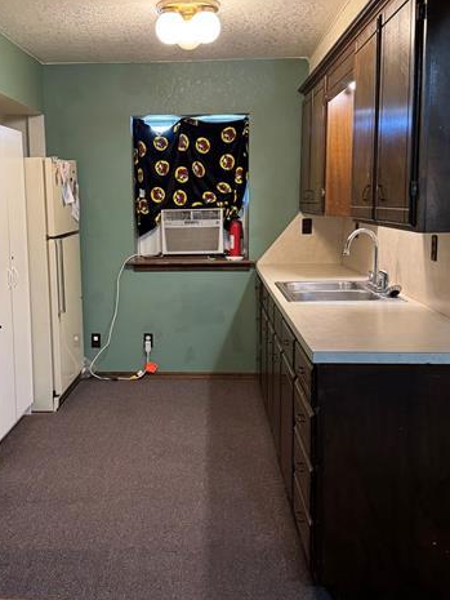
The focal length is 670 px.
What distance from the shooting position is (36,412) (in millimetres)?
4437

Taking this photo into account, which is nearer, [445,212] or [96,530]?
[445,212]

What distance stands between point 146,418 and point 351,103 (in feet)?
7.54

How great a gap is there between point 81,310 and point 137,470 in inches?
77.1

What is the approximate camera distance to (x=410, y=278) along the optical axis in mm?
3347

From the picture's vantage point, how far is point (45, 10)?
349 centimetres

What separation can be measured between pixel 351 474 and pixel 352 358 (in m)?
0.40

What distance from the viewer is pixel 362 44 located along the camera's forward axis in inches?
116

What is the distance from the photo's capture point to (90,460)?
3657 millimetres

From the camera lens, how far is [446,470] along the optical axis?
2.30 meters

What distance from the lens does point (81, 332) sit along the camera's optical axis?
16.9ft

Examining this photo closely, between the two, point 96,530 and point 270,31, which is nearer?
point 96,530

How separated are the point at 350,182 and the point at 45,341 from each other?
7.35 ft

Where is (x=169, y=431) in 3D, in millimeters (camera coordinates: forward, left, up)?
(4106, 345, -811)

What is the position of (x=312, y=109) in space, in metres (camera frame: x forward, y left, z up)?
(4.46, -0.58, 1.27)

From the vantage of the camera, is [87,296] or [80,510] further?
[87,296]

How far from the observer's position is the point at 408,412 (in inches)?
89.5

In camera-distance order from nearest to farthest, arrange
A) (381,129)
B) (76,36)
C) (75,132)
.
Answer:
(381,129), (76,36), (75,132)

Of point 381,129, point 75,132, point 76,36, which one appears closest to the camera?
point 381,129

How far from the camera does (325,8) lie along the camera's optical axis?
3.68 m

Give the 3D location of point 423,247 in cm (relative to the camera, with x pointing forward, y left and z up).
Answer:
(313, -90, 24)

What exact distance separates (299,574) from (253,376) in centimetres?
275

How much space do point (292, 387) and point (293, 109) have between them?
9.44ft
